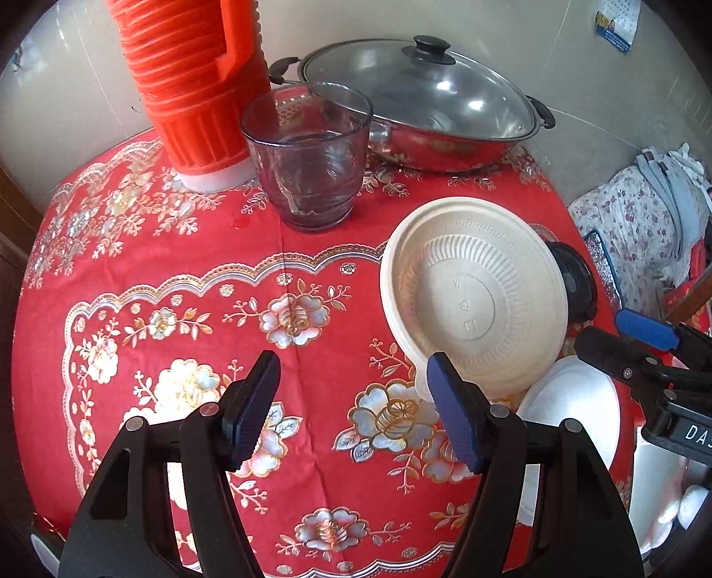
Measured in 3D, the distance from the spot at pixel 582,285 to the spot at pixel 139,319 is four hundred sixteen millimetres.
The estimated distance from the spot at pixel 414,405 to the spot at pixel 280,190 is one hundred seventy-one millimetres.
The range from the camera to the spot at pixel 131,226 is two hundred twenty millimetres.
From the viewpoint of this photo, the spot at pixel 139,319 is one hundred eighty-five millimetres away.
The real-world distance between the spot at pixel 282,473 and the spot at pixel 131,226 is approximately two hundred eighty-two millimetres.
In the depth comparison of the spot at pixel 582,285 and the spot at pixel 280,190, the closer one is the spot at pixel 280,190.
